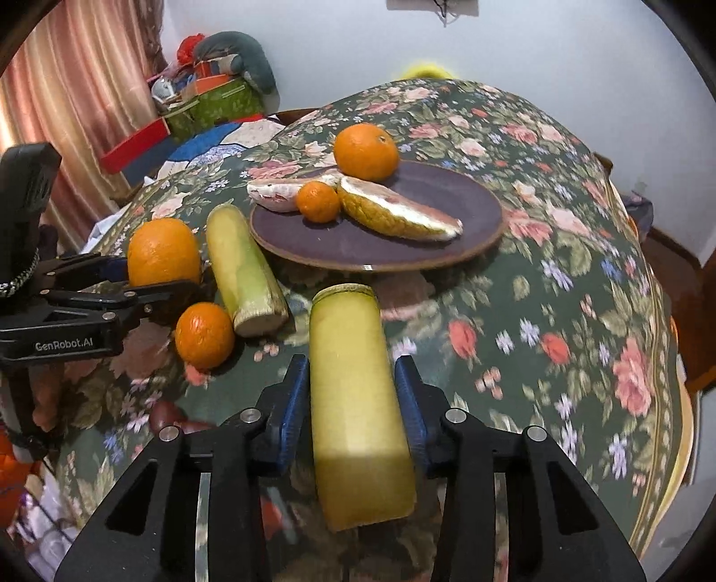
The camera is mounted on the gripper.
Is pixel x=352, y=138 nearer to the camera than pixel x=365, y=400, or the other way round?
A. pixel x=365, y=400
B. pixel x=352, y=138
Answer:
A
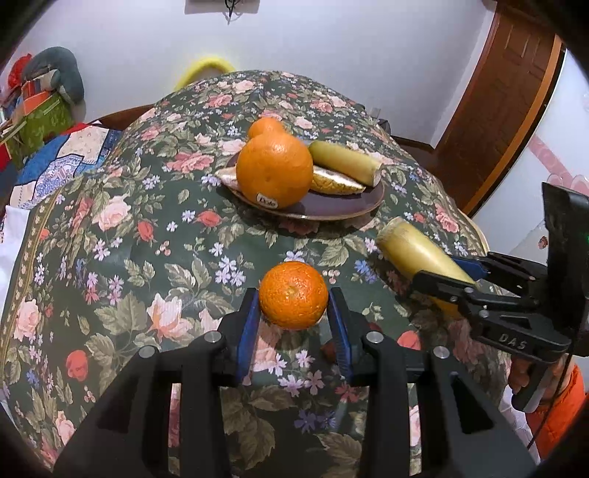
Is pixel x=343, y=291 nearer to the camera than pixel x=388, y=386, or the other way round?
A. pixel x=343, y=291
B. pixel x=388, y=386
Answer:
B
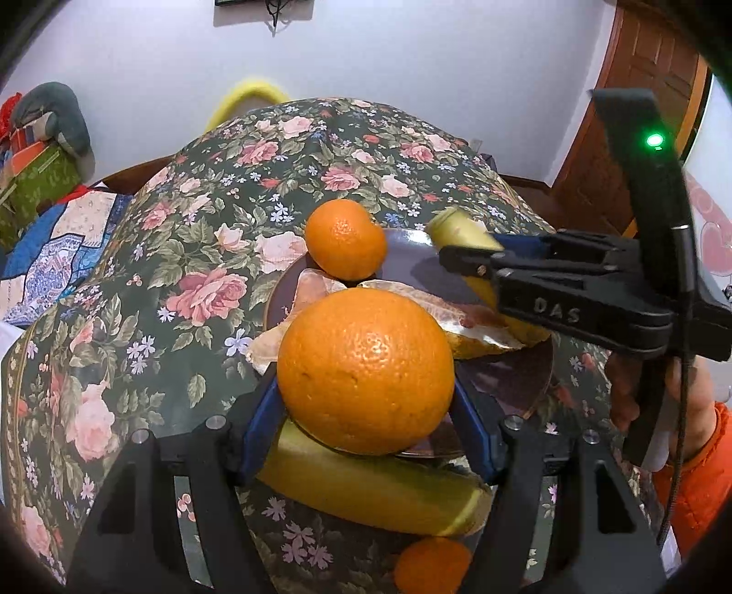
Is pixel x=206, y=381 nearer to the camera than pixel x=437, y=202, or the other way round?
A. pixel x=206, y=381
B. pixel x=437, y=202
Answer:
A
